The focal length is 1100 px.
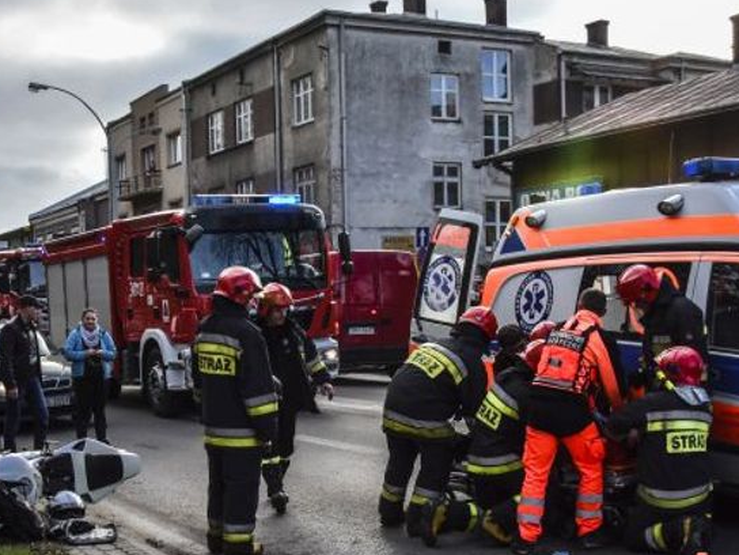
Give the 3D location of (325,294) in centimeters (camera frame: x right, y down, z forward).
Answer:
(-66, 25, 1628)

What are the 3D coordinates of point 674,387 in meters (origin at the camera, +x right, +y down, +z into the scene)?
(1.86, 0.67, 6.85)

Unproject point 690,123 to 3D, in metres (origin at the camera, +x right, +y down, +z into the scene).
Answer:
(6.34, -3.04, 22.45)

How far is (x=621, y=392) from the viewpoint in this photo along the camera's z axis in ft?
25.2

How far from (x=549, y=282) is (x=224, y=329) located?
117 inches

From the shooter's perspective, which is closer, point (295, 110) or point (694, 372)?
point (694, 372)

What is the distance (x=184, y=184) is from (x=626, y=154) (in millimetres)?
26967

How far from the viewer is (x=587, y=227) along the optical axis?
862 cm

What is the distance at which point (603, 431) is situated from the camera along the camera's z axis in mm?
7117

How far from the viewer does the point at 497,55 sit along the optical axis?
40.1 metres

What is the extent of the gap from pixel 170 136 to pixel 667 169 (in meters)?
30.2

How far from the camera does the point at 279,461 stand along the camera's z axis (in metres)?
8.69

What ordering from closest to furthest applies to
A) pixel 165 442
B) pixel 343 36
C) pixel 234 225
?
pixel 165 442, pixel 234 225, pixel 343 36

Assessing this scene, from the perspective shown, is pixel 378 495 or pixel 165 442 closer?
pixel 378 495

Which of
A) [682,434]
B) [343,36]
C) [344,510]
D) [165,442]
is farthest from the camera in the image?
[343,36]

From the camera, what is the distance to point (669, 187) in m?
8.16

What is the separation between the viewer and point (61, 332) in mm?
19903

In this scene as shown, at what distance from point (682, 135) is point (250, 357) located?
1760cm

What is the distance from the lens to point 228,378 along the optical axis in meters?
6.92

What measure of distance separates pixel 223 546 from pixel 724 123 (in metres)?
17.2

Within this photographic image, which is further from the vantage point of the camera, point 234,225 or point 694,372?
point 234,225

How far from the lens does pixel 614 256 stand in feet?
27.1

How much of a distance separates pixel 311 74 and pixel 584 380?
105 feet
